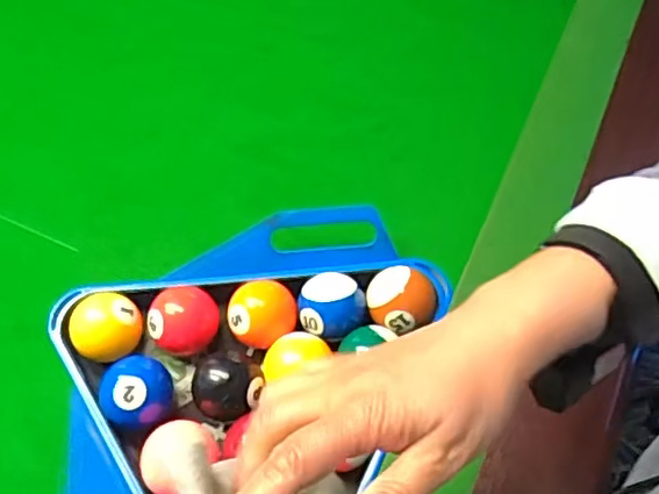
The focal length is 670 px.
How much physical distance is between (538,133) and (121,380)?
443 mm

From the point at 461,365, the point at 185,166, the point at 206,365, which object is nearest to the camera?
the point at 461,365

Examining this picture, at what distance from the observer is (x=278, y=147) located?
0.686 meters

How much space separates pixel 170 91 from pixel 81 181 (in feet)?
0.446

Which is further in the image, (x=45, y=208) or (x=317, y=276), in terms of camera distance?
(x=45, y=208)

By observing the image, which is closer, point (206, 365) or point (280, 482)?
point (280, 482)

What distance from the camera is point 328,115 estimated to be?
70.3cm

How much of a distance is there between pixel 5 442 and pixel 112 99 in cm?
35.0

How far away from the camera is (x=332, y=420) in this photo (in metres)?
0.282

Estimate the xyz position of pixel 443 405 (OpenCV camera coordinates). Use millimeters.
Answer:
(48, 66, 284)

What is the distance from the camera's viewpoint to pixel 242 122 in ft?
2.268

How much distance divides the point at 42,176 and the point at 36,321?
16.1 cm

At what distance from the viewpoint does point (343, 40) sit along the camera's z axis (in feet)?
2.436

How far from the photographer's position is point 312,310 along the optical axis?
533mm

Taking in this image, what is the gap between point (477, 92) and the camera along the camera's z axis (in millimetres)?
708

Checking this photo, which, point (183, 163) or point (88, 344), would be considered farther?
point (183, 163)

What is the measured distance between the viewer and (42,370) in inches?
22.20

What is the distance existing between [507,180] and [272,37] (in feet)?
1.046

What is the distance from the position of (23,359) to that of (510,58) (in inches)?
22.07

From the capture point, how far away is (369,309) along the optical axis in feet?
1.767

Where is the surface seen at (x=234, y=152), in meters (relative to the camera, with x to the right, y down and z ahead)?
(-0.096, -0.095, 0.679)

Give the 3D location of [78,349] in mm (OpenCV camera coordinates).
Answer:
(-198, 81, 529)

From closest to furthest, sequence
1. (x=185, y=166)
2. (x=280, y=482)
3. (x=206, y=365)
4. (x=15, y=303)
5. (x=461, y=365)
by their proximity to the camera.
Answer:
1. (x=280, y=482)
2. (x=461, y=365)
3. (x=206, y=365)
4. (x=15, y=303)
5. (x=185, y=166)
